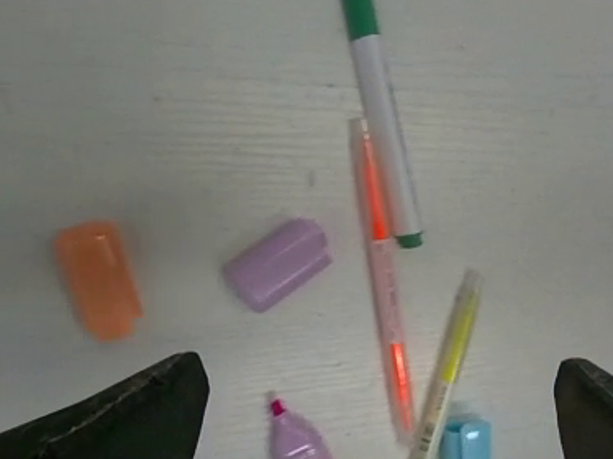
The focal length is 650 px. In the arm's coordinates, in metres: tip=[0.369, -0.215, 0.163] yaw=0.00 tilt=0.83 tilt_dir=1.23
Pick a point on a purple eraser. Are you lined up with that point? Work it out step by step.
Purple eraser: at (272, 268)
Spot straight below the gripper: (284, 302)
Gap right in the picture ≈ -0.005 m
Gap up in the picture ≈ 0.015 m
Picture right, in the arm's axes = (cos(yaw), sin(yaw)) = (cos(0.00), sin(0.00)) = (1.000, 0.000)
Picture up, in the arm's axes = (-sin(yaw), cos(yaw)) = (0.000, 1.000)
Move = gap right · picture right + gap up · picture up = -0.005 · (1.000, 0.000) + 0.015 · (0.000, 1.000) = (-0.005, 0.015) m
New position = tip + move = (0.369, -0.215) + (-0.005, 0.015) = (0.364, -0.200) m
Length of the move = √((-0.005)² + 0.015²) = 0.016 m
Lined up (within 0.02 m)? 0.016 < 0.02, so yes
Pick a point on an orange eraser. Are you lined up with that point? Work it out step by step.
Orange eraser: at (90, 251)
Spot straight below the gripper: (284, 302)
Gap right in the picture ≈ -0.073 m
Gap up in the picture ≈ 0.023 m
Picture right, in the arm's axes = (cos(yaw), sin(yaw)) = (cos(0.00), sin(0.00)) = (1.000, 0.000)
Picture up, in the arm's axes = (-sin(yaw), cos(yaw)) = (0.000, 1.000)
Move = gap right · picture right + gap up · picture up = -0.073 · (1.000, 0.000) + 0.023 · (0.000, 1.000) = (-0.073, 0.023) m
New position = tip + move = (0.369, -0.215) + (-0.073, 0.023) = (0.296, -0.192) m
Length of the move = √((-0.073)² + 0.023²) = 0.077 m
Lined up (within 0.02 m)? 0.077 ≥ 0.02, so no
